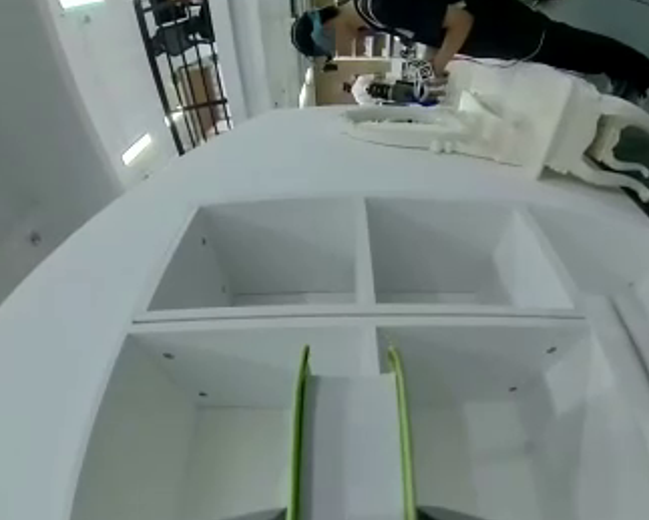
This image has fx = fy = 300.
| the point at (171, 464) compared to the point at (256, 408), nearer | the point at (171, 464) |
| distance camera to the point at (161, 284) | 17.0 in |
| nearer to lens (the point at (575, 253) / the point at (264, 430)) | the point at (264, 430) |
